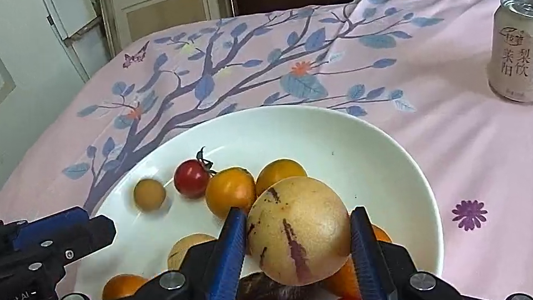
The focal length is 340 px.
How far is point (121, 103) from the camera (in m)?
0.448
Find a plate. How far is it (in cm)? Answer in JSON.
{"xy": [338, 149], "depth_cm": 26.6}
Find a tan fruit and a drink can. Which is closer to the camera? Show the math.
Tan fruit: pixel (297, 224), depth: about 11.2 cm
Drink can: pixel (526, 28), depth: about 23.2 cm
Depths: 11.2 < 23.2
Answer: tan fruit
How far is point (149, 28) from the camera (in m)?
1.216
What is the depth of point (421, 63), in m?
0.353
